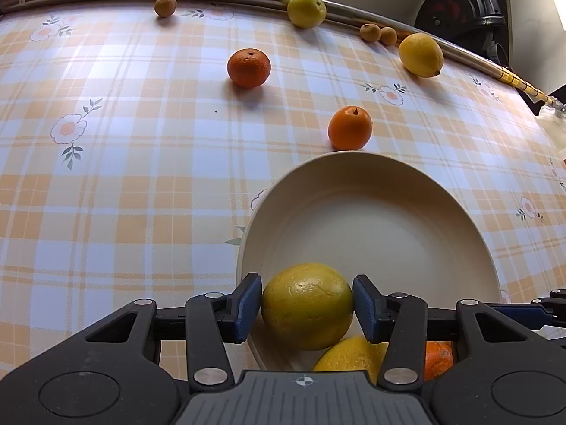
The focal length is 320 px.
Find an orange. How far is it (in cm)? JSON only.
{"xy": [350, 126], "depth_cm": 24.3}
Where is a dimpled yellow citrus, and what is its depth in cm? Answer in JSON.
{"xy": [307, 301], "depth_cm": 13.2}
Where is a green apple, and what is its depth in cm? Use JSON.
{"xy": [305, 9], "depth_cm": 33.0}
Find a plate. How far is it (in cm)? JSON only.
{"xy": [353, 211], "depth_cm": 23.4}
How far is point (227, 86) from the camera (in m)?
0.264
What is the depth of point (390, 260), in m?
0.225
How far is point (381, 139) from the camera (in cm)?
29.3
